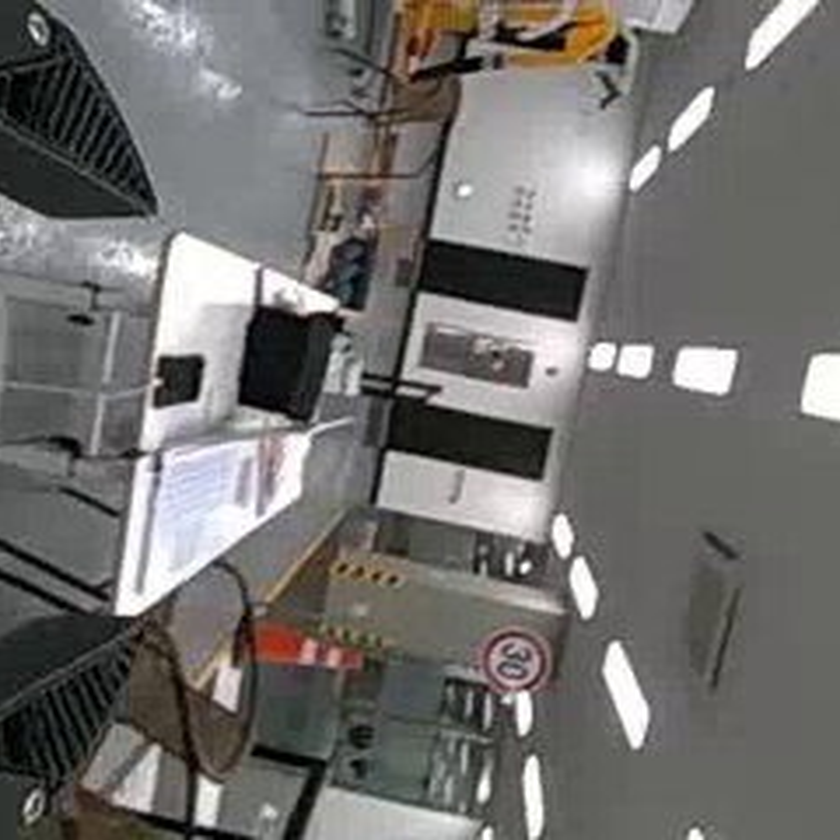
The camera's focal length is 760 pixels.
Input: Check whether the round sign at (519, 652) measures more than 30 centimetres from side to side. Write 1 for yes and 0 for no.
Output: 1
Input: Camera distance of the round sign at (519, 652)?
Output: About 521.6 centimetres.
